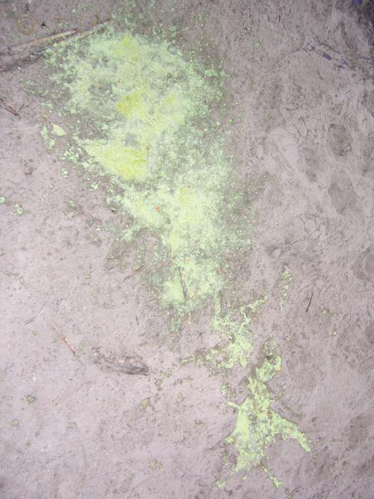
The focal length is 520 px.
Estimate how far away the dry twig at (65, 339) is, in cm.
117.5
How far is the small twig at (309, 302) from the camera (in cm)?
120.8
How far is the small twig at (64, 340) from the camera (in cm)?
117.5
